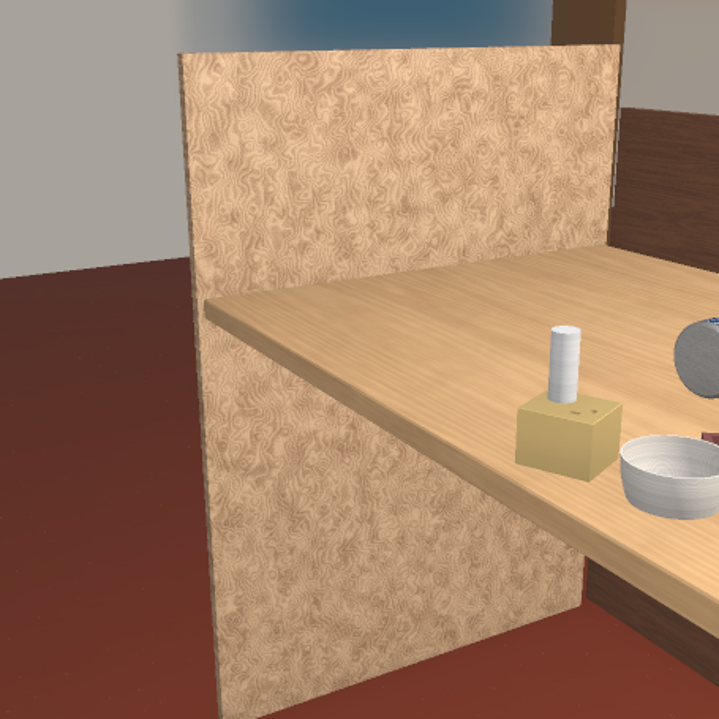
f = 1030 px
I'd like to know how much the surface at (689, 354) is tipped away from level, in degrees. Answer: 90
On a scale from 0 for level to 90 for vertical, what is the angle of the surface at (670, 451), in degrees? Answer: 83
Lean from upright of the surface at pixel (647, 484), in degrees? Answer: 6
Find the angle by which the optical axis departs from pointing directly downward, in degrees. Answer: 72
